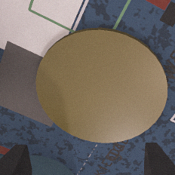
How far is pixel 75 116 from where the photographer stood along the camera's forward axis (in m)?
0.225

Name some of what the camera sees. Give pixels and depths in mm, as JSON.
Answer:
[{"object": "coaster", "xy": [102, 85], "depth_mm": 208}]

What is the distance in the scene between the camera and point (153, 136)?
0.230m

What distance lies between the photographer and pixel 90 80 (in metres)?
0.207

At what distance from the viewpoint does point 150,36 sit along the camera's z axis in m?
0.189

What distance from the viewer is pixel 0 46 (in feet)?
0.683

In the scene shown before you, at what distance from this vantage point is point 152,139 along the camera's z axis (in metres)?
0.231
